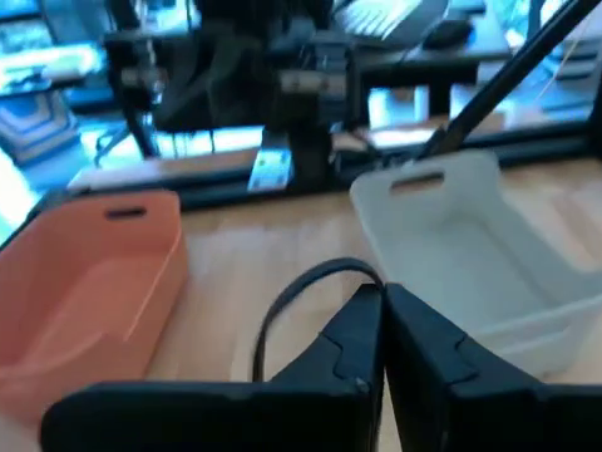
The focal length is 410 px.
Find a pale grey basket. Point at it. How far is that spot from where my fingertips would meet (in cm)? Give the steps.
Where the fingertips would meet: pixel (383, 301), depth ≈ 11.0 cm
Pale grey basket: pixel (458, 245), depth ≈ 39.3 cm
Ahead = object depth − fingertip depth = 39.3 − 11.0 = 28.3 cm
Right of the fingertips ≈ 9.8 cm
Down from the fingertips ≈ -0.4 cm
Total distance = √(ahead² + right² + down²) = √(28.3² + 9.8² + (-0.4)²) = 30.0 cm
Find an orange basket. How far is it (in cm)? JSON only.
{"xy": [54, 320], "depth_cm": 38.5}
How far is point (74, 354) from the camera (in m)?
0.26
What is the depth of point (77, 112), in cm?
235.1
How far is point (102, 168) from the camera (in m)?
0.63
